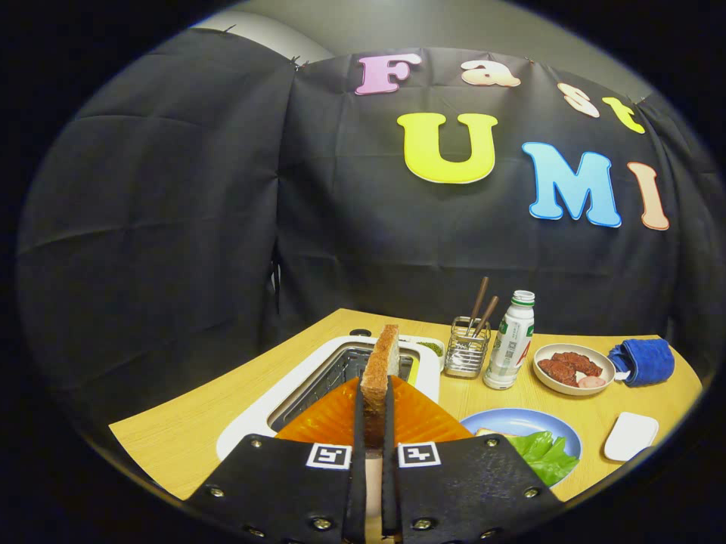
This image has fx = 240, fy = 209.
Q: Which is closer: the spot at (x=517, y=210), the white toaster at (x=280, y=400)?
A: the white toaster at (x=280, y=400)
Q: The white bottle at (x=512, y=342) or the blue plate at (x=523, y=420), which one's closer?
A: the blue plate
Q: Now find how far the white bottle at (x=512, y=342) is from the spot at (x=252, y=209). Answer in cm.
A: roughly 78.9 cm
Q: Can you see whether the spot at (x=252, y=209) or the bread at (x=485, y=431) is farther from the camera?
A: the spot at (x=252, y=209)
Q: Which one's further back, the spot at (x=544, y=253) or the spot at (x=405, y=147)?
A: the spot at (x=405, y=147)
